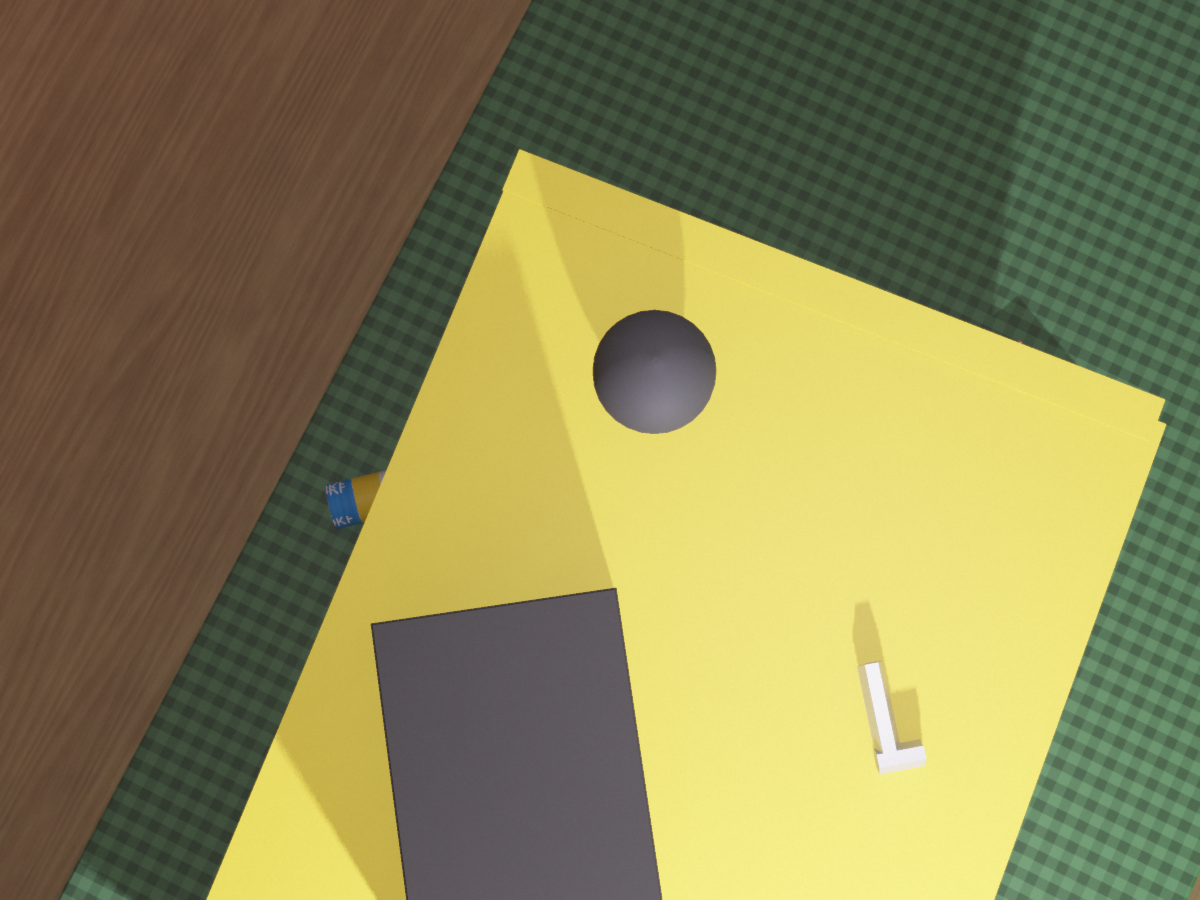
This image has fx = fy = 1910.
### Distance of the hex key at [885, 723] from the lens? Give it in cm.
67.5 cm.

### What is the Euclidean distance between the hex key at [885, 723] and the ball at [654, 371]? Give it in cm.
Around 15.0 cm, point to point.

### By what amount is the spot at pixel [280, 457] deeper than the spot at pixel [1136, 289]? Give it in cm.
Depth difference is 59.6 cm.

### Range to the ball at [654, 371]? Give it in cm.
That's 65.6 cm.

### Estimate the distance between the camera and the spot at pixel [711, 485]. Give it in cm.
I'd say 69.5 cm.

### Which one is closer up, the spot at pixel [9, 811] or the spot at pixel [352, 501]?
Should be the spot at pixel [352, 501].

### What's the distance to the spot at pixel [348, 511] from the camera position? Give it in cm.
Approximately 106.7 cm.

